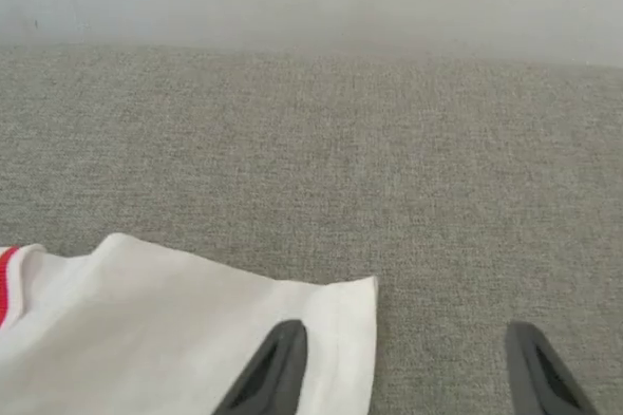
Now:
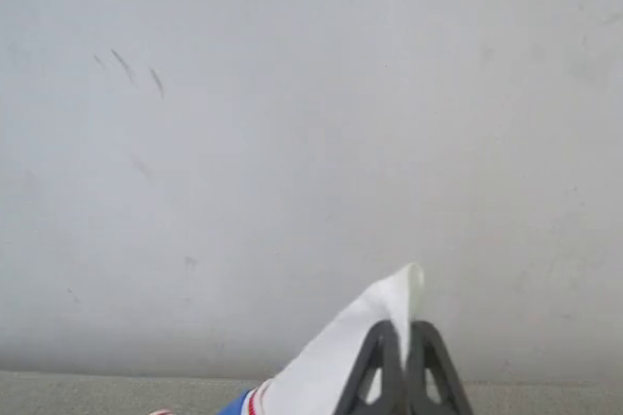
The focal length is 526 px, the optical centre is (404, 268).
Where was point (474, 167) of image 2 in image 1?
out of view
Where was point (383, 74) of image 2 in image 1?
out of view
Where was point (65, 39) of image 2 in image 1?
out of view
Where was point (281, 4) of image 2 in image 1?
out of view
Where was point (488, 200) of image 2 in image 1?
out of view
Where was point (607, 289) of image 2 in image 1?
out of view
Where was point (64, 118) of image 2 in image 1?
out of view
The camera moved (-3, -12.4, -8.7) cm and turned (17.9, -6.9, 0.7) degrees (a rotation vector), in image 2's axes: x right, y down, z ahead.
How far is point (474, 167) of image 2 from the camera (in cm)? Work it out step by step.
In image 1: out of view, so can't triangulate
Depth by eye: about 35.0 cm
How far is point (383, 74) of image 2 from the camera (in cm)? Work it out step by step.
In image 1: out of view, so can't triangulate
Depth by eye: about 31.1 cm
